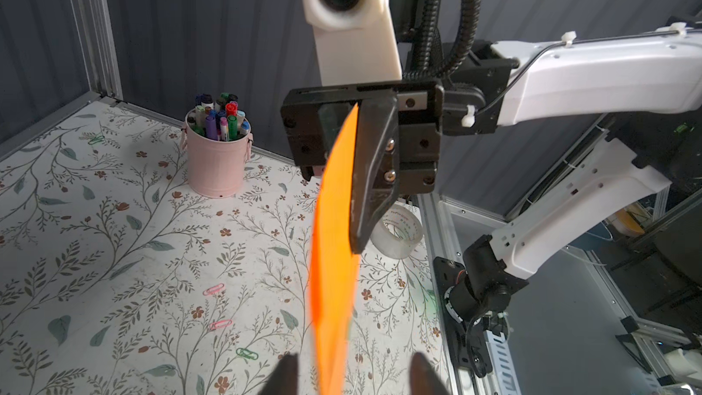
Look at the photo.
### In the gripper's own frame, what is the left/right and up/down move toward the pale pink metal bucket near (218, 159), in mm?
Left 207 mm / down 66 mm

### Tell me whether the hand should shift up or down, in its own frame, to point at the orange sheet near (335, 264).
Up

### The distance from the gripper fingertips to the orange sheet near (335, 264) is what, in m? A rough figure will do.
Approx. 0.03 m

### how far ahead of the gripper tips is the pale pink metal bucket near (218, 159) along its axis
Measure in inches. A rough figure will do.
Approx. 15 in

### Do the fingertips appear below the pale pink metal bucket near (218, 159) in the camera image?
Yes

